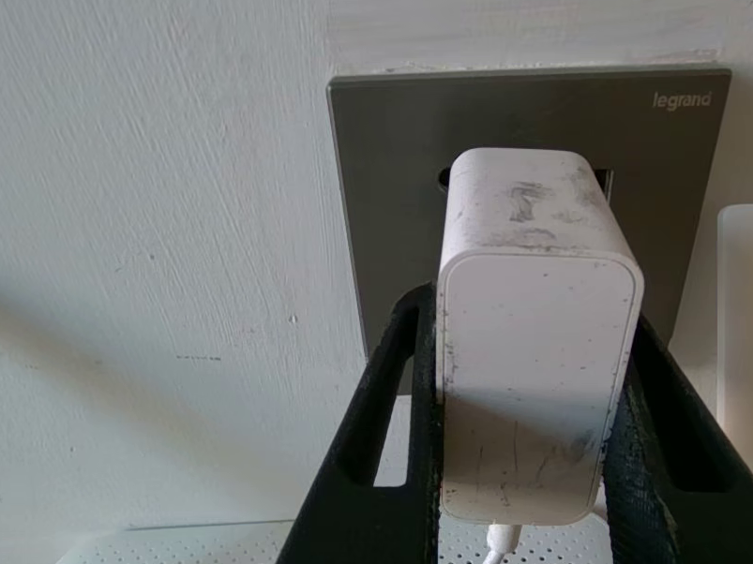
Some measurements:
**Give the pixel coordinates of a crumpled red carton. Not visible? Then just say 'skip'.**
skip

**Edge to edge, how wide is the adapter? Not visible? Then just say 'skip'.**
approximately 3.0 centimetres

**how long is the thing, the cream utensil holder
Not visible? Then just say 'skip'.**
skip

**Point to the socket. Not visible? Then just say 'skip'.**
(384, 174)

